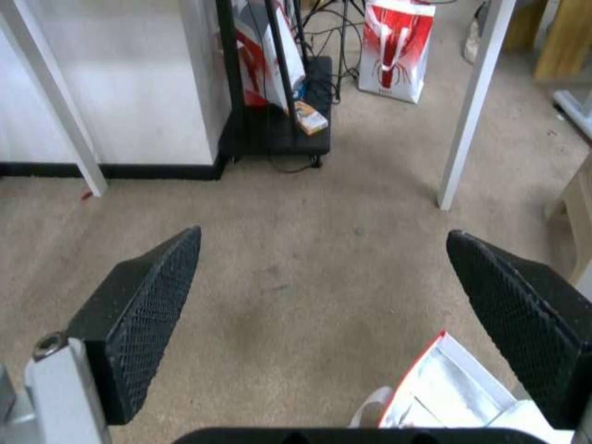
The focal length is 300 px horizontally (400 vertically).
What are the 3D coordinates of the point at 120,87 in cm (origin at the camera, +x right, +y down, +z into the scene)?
(-56.2, -32.1, 94.1)

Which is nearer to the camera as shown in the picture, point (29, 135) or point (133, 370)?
point (133, 370)

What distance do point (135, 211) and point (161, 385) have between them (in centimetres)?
53.1

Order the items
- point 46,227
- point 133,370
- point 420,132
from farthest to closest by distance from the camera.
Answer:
point 420,132
point 46,227
point 133,370

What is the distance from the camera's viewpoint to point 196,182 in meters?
1.092

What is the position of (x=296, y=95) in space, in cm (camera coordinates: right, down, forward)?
(-0.4, -39.2, 123.6)

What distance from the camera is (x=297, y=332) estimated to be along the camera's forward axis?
0.736 m

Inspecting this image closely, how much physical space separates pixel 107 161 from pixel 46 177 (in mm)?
278

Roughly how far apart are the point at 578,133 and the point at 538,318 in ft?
5.249

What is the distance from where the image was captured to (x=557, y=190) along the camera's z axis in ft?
3.321

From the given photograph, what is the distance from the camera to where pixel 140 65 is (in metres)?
0.898

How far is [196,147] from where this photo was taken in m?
1.042

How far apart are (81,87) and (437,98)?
1.447 m

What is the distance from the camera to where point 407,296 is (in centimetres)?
78.3

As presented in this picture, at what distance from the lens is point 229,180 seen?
3.591ft

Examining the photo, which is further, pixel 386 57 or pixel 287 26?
pixel 386 57

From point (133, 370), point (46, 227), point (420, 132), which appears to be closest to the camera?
point (133, 370)

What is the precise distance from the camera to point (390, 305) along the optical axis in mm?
770

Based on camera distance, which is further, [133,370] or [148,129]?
[148,129]

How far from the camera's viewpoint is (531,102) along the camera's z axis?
1.379 m

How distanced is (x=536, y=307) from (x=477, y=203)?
3.443 ft

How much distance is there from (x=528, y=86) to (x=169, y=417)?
1836 mm

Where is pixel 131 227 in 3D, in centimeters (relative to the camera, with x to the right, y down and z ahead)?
(-54.2, 1.1, 97.2)
